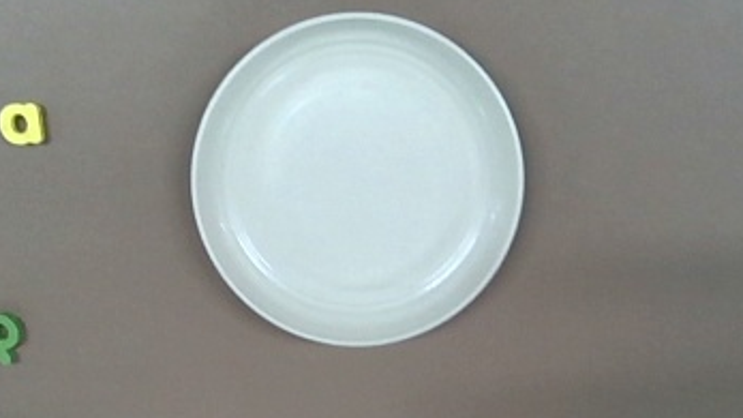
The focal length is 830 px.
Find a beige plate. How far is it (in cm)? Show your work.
Pixel: (358, 178)
Endpoints: (189, 181), (525, 181)
Span in the image = 525 - 189 = 336 px
Actual span: about 20.1 cm
Depth = focal length * actual span / span in the image = 830 * 20.1 / 336 = 49.7 cm
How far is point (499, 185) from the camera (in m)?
0.502
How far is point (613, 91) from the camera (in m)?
0.500
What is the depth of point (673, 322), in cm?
53.9
